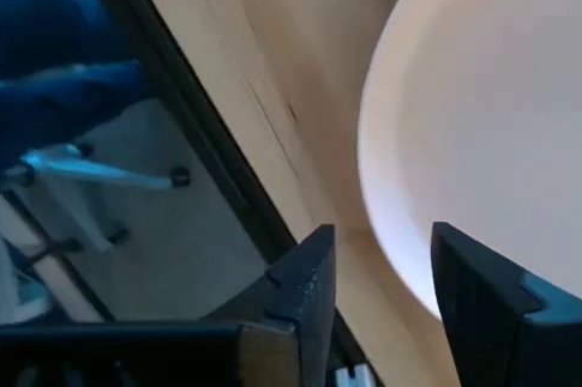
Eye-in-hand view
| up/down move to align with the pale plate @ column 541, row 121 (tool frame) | up by 2.4 cm |
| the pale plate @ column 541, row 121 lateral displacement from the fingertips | right by 6.1 cm |
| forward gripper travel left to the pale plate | 4.6 cm |
